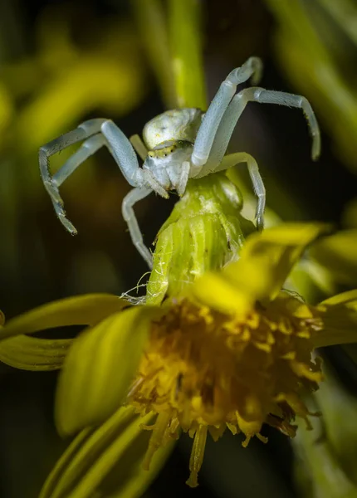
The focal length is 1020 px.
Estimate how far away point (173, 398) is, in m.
0.044
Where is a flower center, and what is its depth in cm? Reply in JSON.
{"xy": [226, 372], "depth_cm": 4.3}
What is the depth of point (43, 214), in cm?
6.9
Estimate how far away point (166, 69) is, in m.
0.067
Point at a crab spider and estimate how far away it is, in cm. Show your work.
Pixel: (173, 147)
Edges: (46, 189), (308, 104)
Apparent size = √((308 - 46)² + (189 - 104)²) = 275 px
Physical size ≈ 1.3 cm
Distance = focal length · physical size / apparent size = 1020 · 1.3 / 275 = 4.8 cm
